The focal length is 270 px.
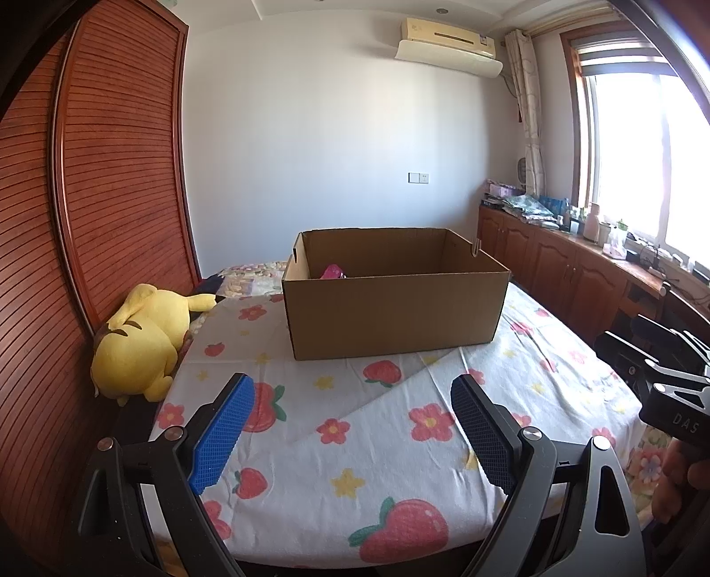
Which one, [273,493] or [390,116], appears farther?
[390,116]

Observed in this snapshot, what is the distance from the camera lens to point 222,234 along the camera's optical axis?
1.860m

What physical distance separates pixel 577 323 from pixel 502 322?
1.117 meters

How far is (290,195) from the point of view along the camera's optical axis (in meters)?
1.786

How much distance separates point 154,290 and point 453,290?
671 mm

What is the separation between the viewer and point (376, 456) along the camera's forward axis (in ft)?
0.690

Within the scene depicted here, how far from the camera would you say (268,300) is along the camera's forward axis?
18.26 inches

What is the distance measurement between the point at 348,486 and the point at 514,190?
6.832 ft

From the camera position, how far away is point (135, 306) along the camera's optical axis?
1.659ft

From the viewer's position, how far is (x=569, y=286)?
1.083 metres

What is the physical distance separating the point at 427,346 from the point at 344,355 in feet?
0.351

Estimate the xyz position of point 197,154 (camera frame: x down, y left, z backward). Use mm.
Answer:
(-1061, 1136, -1540)

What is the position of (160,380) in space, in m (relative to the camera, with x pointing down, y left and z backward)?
(0.174, 0.414, -0.459)

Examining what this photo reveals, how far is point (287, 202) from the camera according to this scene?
1807 mm

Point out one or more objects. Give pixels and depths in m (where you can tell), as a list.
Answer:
- pink snack packet (334, 272)
- open brown cardboard box (395, 311): 0.302 m
- yellow plush toy (142, 342): 0.449 m
- wooden wardrobe (89, 200)

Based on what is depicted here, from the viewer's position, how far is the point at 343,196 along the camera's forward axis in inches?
71.95

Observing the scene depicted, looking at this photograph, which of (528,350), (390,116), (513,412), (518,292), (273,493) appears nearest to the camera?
(273,493)

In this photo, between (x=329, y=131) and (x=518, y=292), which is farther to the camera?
(x=329, y=131)
